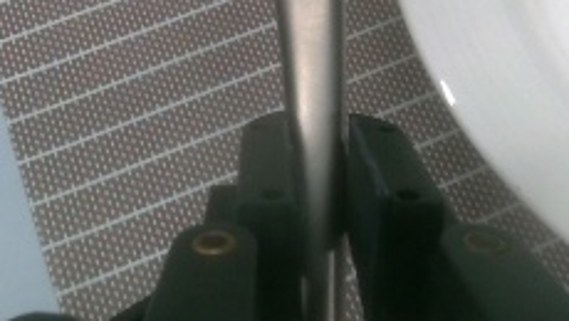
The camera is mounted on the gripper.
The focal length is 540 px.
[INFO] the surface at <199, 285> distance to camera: 6.4 cm
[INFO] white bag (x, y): White bag not found
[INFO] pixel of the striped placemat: <152, 62>
